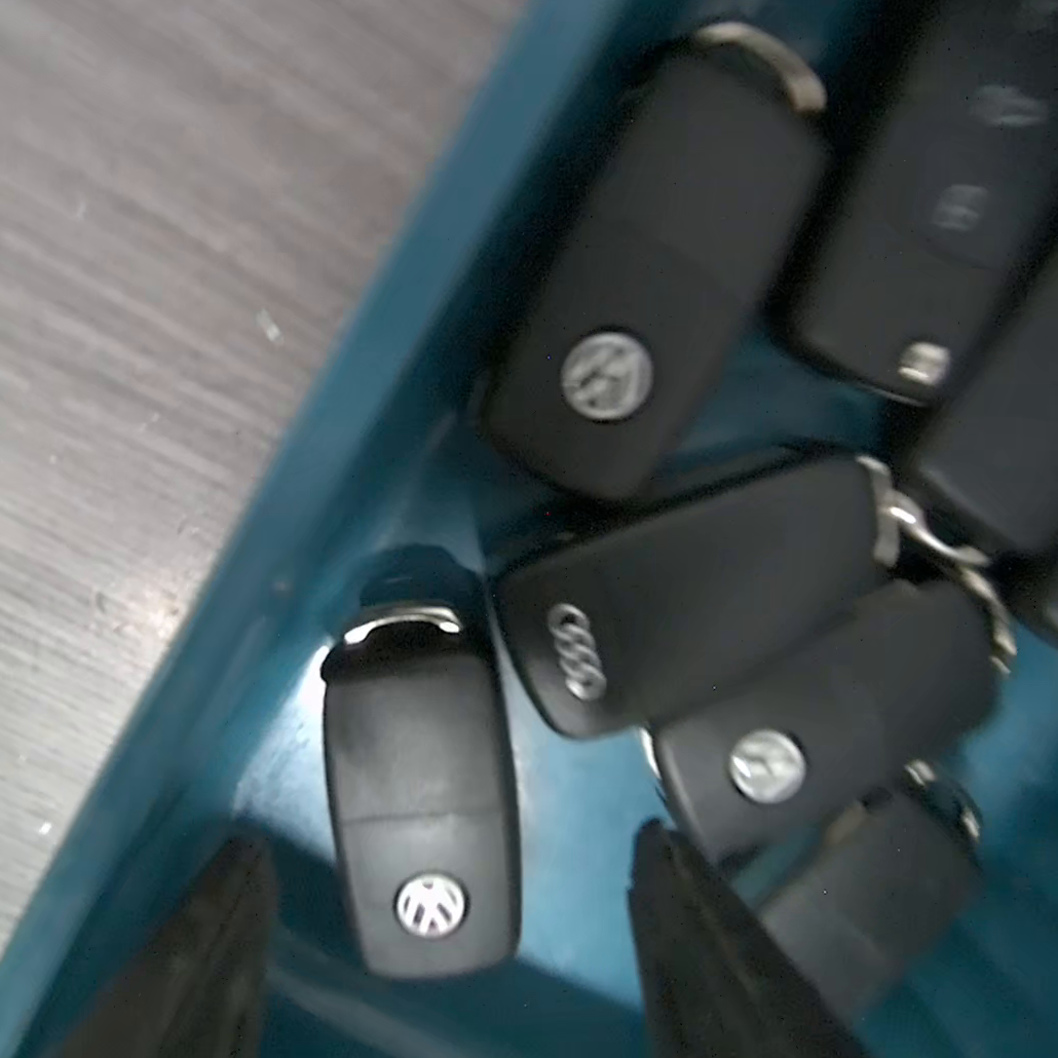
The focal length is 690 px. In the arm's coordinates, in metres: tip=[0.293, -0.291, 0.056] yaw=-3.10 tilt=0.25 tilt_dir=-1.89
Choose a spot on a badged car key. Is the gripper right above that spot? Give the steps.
Badged car key: pixel (422, 799)
Going straight down, the gripper lands at: (426, 783)
Error right in the image ≈ -0.001 m
Error up in the image ≈ -0.003 m
Image right, in the arm's axes = (cos(yaw), sin(yaw)) = (cos(-3.10), sin(-3.10)) = (-0.999, -0.042)
Image up, in the arm's axes = (-sin(yaw), cos(yaw)) = (0.042, -0.999)
Move = error right * image right + error up * image up = -0.001 * (-0.999, -0.042) + (-0.003) * (0.042, -0.999) = (0.001, 0.003) m
New position = tip + move = (0.293, -0.291) + (0.001, 0.003) = (0.294, -0.288) m
Distance to move = sqrt(0.001^2 + 0.003^2) = 0.003 m
Lined up (within 0.02 m)? 0.003 < 0.02, so yes
